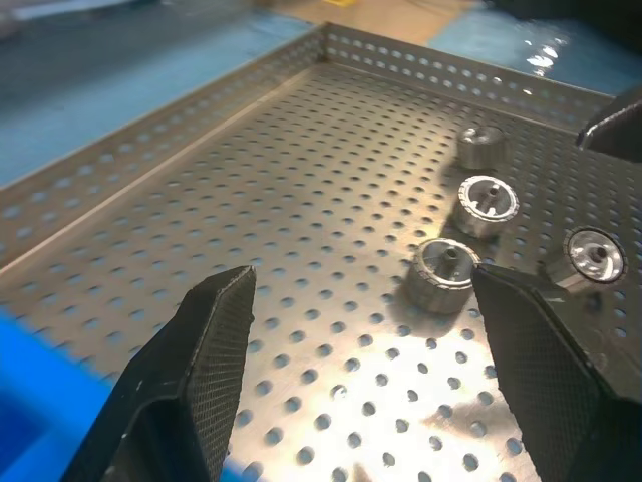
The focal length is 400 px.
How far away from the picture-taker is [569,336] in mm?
67

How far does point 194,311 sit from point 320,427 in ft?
0.358

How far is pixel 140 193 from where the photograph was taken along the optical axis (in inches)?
10.03

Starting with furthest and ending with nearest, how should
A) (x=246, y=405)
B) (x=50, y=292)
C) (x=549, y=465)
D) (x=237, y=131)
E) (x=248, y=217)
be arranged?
(x=237, y=131) > (x=248, y=217) > (x=50, y=292) > (x=246, y=405) > (x=549, y=465)

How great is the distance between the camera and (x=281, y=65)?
37.9cm

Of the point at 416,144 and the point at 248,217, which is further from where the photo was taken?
the point at 416,144

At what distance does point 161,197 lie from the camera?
254mm

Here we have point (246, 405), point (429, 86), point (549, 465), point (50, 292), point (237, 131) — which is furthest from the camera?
point (429, 86)

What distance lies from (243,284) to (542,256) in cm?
21.0

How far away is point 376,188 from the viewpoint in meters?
0.275

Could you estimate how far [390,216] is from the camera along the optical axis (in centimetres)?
25.4

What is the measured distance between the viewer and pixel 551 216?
267 mm

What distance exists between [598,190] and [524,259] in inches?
4.55

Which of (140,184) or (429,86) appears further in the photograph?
(429,86)

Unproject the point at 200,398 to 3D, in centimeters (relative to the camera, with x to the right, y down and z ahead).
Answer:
(-2.0, 2.5, 6.4)

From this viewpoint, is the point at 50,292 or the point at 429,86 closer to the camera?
the point at 50,292

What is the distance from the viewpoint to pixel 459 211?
0.243 meters

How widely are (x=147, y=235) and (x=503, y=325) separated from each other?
202mm

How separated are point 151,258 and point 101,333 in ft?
0.160

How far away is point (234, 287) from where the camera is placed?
0.089 meters

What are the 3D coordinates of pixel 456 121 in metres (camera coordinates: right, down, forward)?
(0.120, -0.112, 0.354)

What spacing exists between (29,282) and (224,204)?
113 millimetres

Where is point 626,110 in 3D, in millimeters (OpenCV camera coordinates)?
(85, -38, 109)
